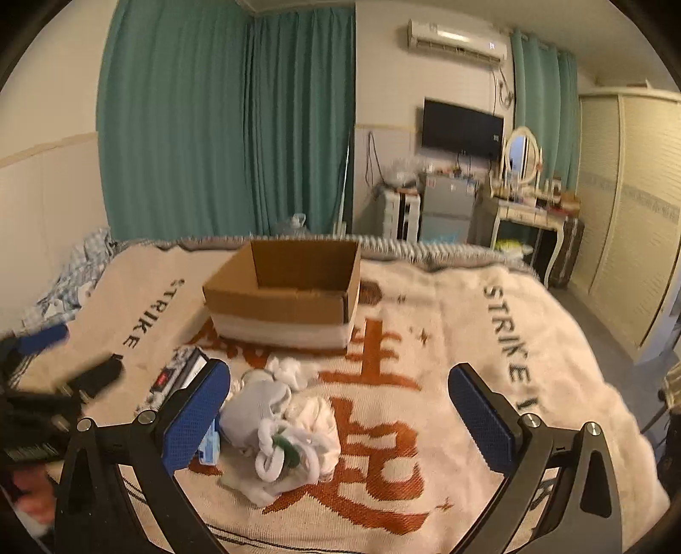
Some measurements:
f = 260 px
[INFO] proximity winner the point at (260, 281) vs the point at (479, 223): The point at (260, 281)
[INFO] direct distance the point at (337, 431)–the point at (213, 213): 6 feet
[INFO] est. distance the point at (261, 474) to the point at (269, 217): 8 feet
[INFO] depth at the point at (213, 213): 5 feet
